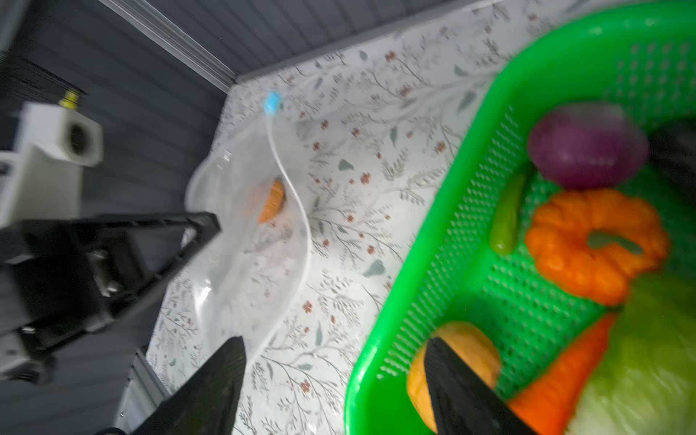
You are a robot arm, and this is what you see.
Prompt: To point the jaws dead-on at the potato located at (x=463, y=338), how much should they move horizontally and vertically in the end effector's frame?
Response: right by 4.4 in; down by 3.8 in

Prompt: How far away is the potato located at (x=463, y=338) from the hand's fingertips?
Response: 6.5 in

